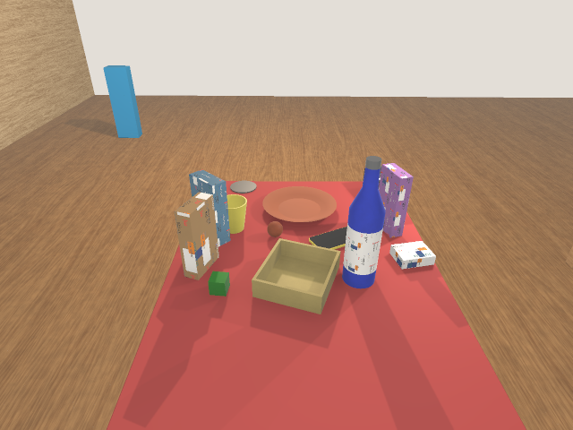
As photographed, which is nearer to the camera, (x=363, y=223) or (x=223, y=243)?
(x=363, y=223)

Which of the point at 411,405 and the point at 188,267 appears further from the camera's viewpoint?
the point at 188,267

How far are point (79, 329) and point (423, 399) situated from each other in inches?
64.84

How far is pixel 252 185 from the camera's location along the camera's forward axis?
132.2cm

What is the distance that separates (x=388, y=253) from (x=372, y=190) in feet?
0.92

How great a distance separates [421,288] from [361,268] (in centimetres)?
15.6

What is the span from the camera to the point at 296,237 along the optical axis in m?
1.06

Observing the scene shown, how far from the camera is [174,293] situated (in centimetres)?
86.7

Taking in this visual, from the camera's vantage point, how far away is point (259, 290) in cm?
84.4

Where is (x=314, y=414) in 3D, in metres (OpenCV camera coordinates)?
(0.045, 0.321, 0.627)

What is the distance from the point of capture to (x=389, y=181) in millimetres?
1027

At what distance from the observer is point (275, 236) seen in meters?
1.05

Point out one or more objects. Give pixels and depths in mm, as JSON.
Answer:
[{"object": "cube", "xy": [218, 283], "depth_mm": 843}, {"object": "coaster", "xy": [243, 186], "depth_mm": 1315}, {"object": "tray", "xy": [296, 273], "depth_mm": 925}, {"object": "box", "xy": [395, 197], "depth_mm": 1009}]

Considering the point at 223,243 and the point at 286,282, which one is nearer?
the point at 286,282

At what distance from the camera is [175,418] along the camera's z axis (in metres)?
0.62

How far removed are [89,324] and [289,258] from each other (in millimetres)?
1303

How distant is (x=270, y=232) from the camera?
3.414 ft

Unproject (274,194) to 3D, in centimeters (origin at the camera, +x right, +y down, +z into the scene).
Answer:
(-3.8, -6.4, 123.7)
